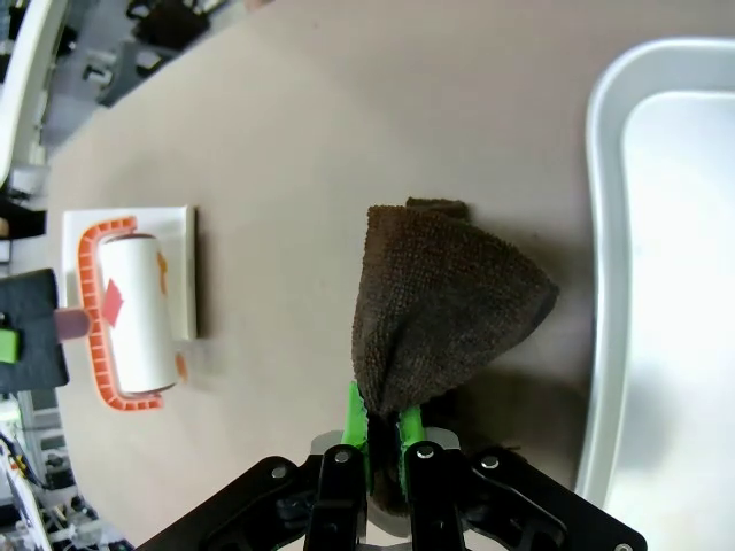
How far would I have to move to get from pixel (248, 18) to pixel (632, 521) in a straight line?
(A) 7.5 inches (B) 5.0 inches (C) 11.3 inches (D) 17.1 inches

(D) 17.1 inches

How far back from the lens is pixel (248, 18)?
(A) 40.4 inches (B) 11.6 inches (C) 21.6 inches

(B) 11.6 inches

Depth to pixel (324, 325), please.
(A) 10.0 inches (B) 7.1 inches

(A) 10.0 inches

